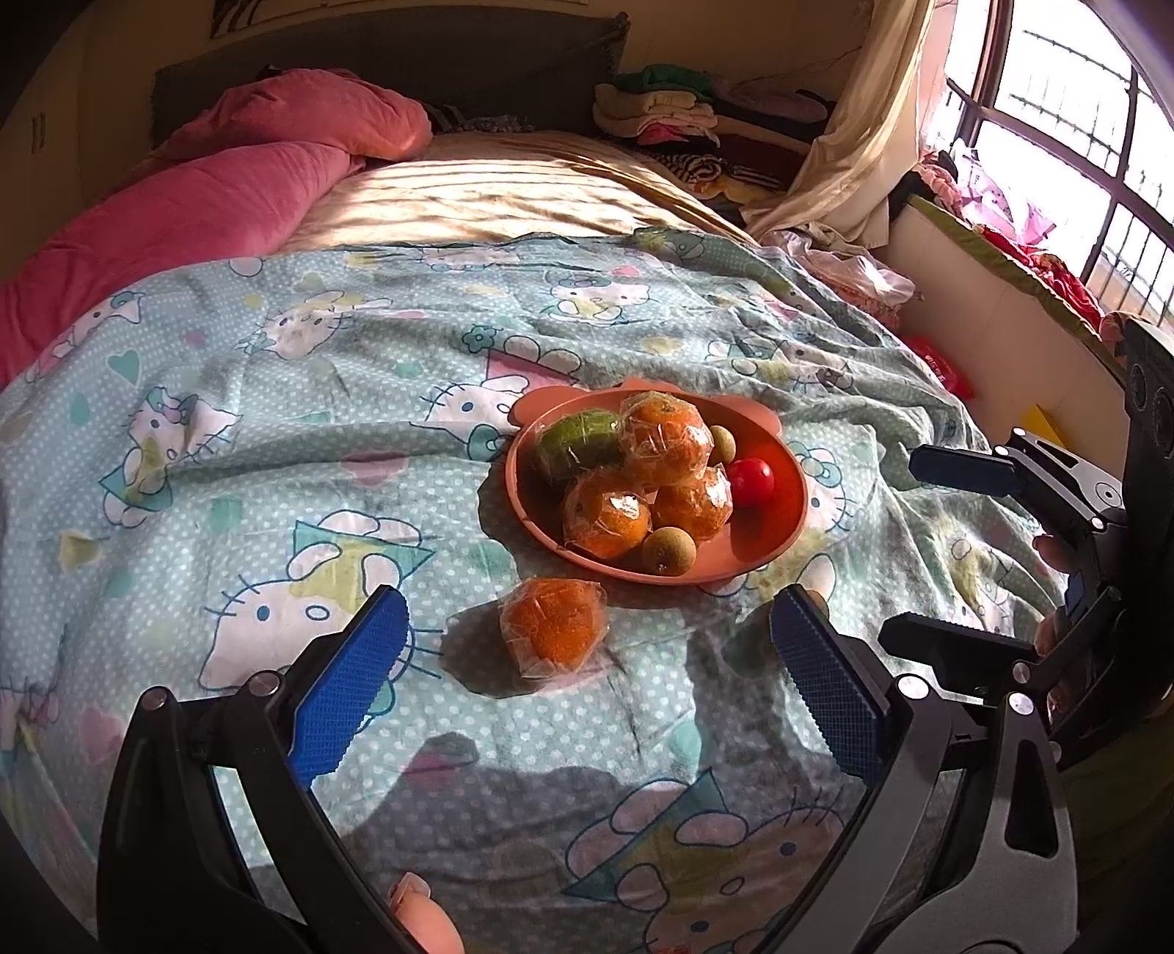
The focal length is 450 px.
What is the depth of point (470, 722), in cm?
14.4
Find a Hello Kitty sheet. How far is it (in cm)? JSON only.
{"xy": [254, 442], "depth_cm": 18.8}
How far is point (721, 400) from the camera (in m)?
0.273
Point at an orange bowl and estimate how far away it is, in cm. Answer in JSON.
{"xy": [756, 534], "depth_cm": 22.2}
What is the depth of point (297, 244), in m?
0.416
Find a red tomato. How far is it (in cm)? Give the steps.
Position in the image: (752, 478)
Opposite edges: (746, 459), (757, 505)
Apparent size = sqrt((757 - 746)**2 + (505 - 459)**2) = 47 px
Actual size ~ 2.5 cm
Distance from the camera = focal length * actual size / apparent size = 450 * 2.5 / 47 = 23.9 cm
